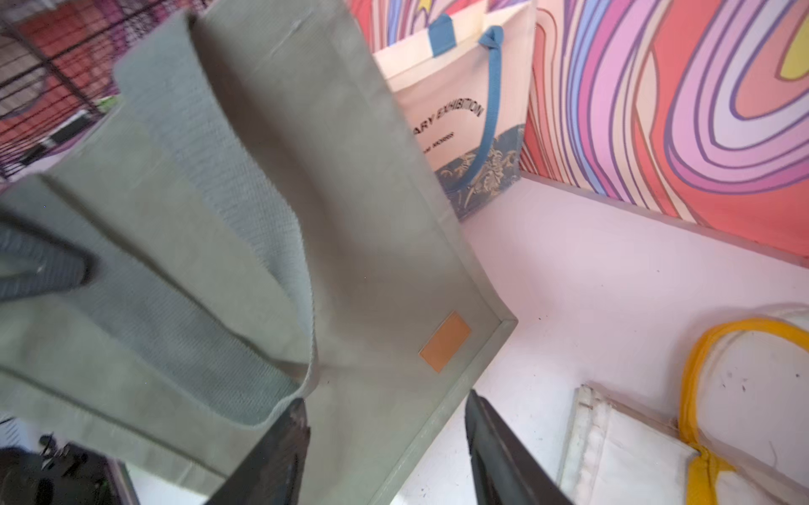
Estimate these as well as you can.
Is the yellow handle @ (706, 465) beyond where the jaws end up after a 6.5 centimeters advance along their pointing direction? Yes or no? Yes
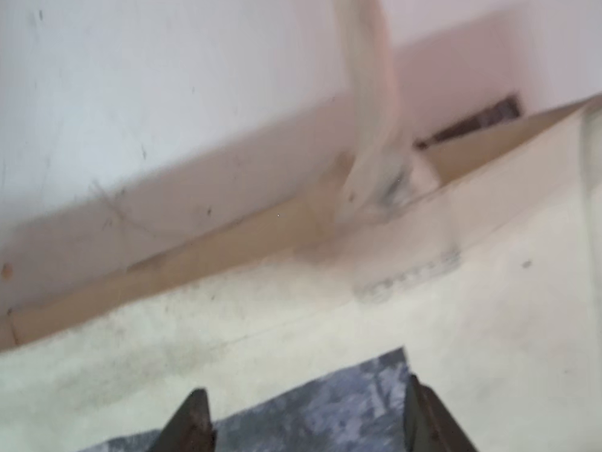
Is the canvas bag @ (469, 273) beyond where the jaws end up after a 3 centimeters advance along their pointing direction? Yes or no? Yes
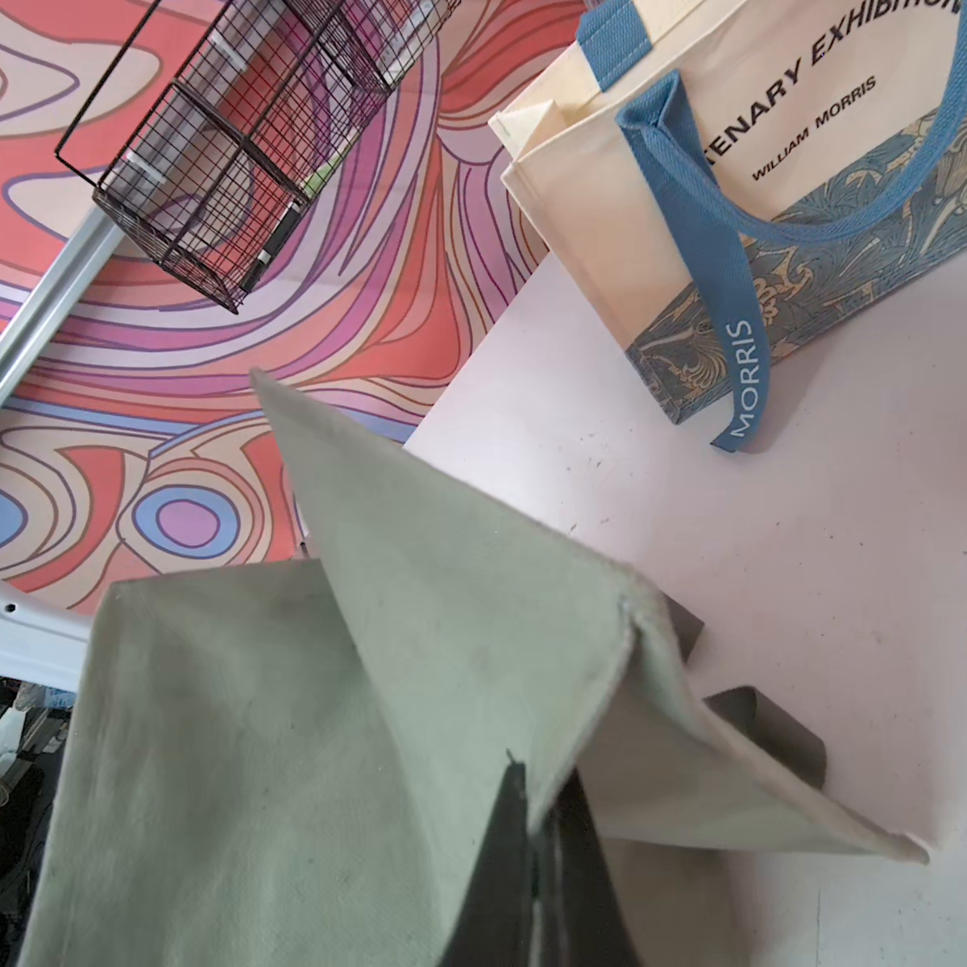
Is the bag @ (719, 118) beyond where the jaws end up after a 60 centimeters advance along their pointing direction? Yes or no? No
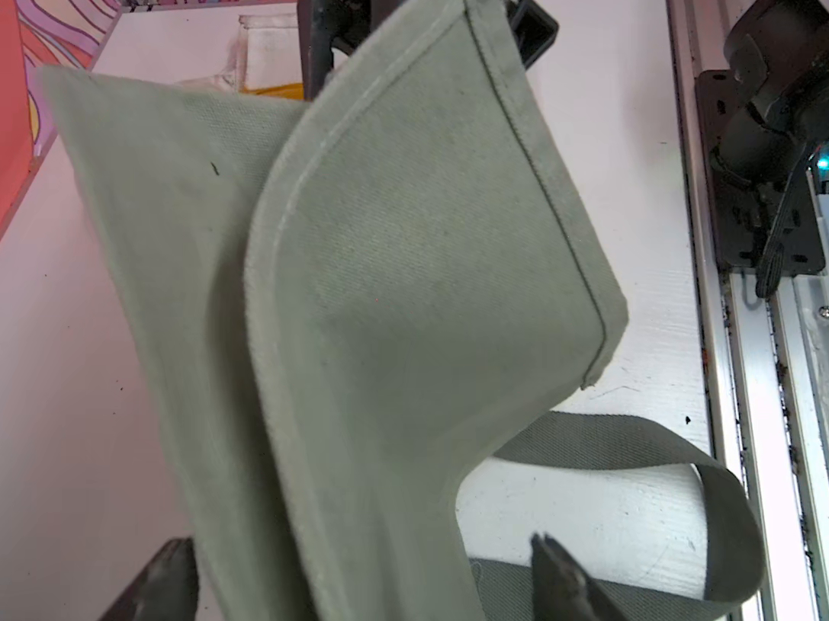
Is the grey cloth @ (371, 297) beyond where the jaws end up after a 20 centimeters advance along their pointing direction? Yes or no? No
